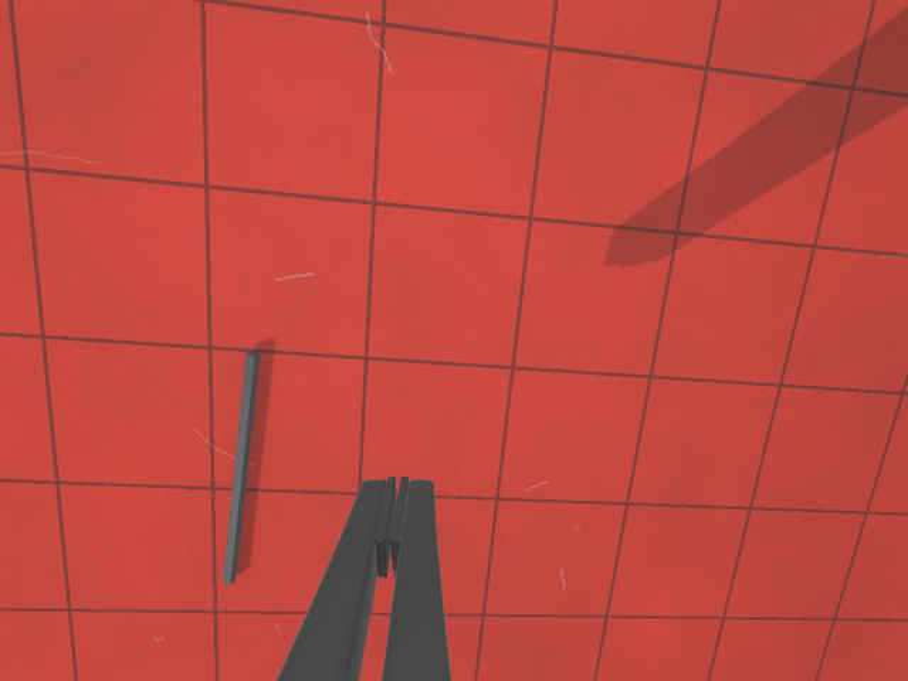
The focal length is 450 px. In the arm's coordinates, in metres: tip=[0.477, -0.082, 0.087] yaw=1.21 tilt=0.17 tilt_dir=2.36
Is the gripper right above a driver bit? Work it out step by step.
Driver bit: at (241, 466)
Where the gripper would land: (404, 418)
Offset right in the picture ≈ -0.044 m
Offset up in the picture ≈ -0.011 m
Picture right, in the arm's axes = (cos(yaw), sin(yaw)) = (cos(1.21), sin(1.21)) = (0.353, 0.936)
Picture up, in the arm's axes = (-sin(yaw), cos(yaw)) = (-0.936, 0.353)
Move = offset right · picture right + offset up · picture up = -0.044 · (0.353, 0.936) + (-0.011) · (-0.936, 0.353) = (-0.005, -0.045) m
New position = tip + move = (0.477, -0.082) + (-0.005, -0.045) = (0.472, -0.127) m
Length of the move = √((-0.005)² + (-0.045)²) = 0.045 m
Lined up (within 0.02 m)? 0.045 ≥ 0.02, so no
